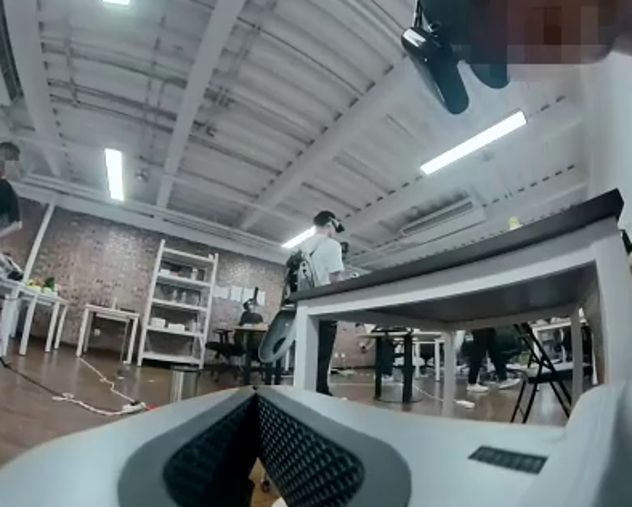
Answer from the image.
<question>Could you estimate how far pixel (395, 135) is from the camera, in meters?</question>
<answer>Looks like 3.053 meters.</answer>
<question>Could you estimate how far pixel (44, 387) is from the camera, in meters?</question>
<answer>Looks like 0.903 meters.</answer>
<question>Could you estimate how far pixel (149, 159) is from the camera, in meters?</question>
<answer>Looks like 3.081 meters.</answer>
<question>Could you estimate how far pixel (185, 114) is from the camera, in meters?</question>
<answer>Looks like 2.148 meters.</answer>
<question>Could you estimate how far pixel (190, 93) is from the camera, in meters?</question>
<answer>Looks like 1.931 meters.</answer>
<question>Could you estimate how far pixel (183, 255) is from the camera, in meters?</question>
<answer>Looks like 3.745 meters.</answer>
